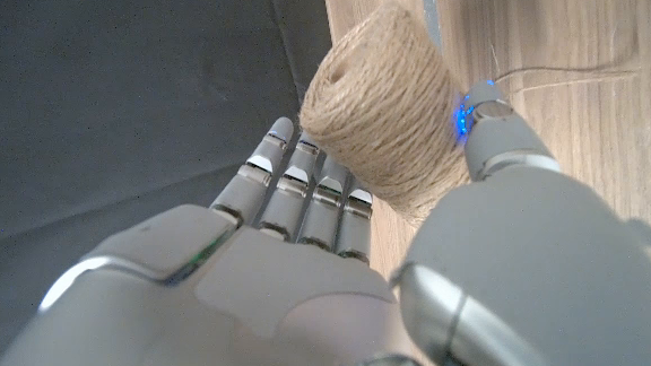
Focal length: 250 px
### Camera-to-spot at pixel x=95, y=50 range?
(A) 22.2cm
(B) 138.1cm
(C) 75.1cm
(D) 40.8cm
(D)

### Figure out whether the spot at pixel x=42, y=15 or the spot at pixel x=522, y=59 is nearer the camera.
(A) the spot at pixel x=522, y=59
(B) the spot at pixel x=42, y=15
(A)

### Could you estimate how far the spot at pixel x=558, y=64 is from the camera?
(A) 10.2cm
(B) 5.1cm
(C) 20.5cm
(C)

### Please estimate how far the spot at pixel x=522, y=59 lies from the spot at pixel x=95, y=50.
(A) 58.3cm
(B) 113.1cm
(A)

### how far away is the spot at pixel x=472, y=26 from the camera in this shot
(A) 12.1cm
(B) 26.1cm
(C) 56.3cm
(B)

